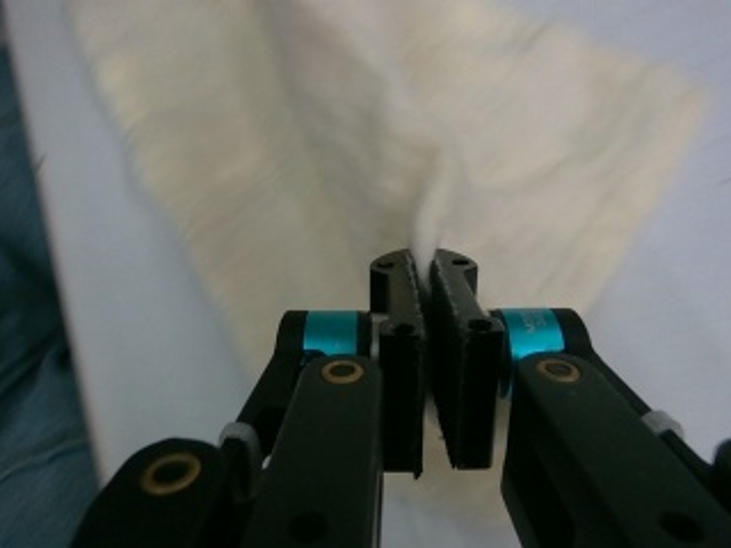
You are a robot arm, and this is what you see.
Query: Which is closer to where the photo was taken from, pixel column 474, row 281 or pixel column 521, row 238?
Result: pixel column 474, row 281
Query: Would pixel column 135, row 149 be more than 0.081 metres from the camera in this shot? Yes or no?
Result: yes
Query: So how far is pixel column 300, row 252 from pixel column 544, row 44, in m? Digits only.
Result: 0.126
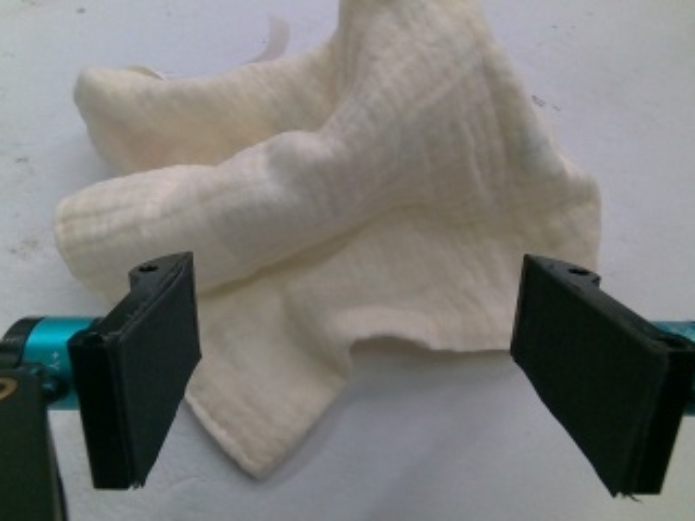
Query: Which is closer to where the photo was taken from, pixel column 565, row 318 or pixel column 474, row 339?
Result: pixel column 565, row 318
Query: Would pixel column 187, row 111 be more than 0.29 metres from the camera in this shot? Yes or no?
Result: no
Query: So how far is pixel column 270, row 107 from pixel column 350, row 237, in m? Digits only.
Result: 0.056
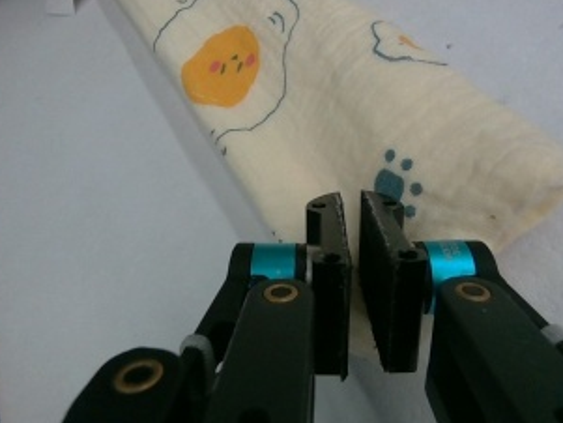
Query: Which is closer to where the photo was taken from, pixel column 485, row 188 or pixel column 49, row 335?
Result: pixel column 485, row 188
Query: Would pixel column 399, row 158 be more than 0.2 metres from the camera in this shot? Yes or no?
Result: no
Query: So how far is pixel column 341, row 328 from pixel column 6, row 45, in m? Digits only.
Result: 0.288
